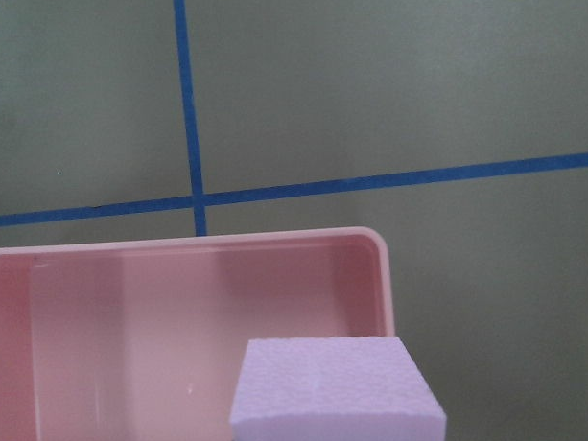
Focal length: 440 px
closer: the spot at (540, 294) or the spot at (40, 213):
The spot at (540, 294)
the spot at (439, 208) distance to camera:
0.33 m
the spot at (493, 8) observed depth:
0.33 m
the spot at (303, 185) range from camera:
0.36 m
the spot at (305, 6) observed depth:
0.36 m
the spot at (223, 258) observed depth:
0.36 m
